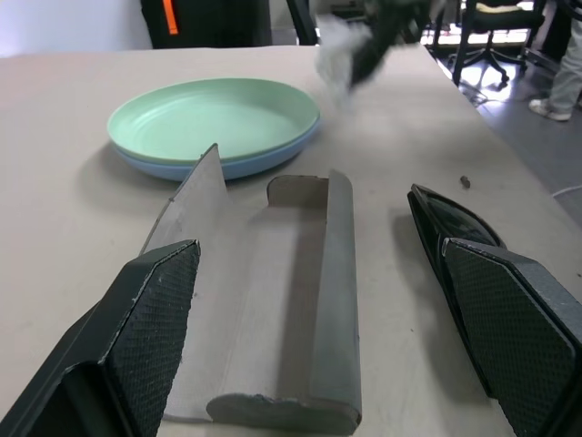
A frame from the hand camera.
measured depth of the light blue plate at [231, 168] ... 24.6 cm
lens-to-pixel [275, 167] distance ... 27.7 cm
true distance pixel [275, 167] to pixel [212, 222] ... 8.8 cm
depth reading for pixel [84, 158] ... 31.4 cm
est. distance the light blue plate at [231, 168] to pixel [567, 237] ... 20.8 cm
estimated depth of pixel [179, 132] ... 33.4 cm
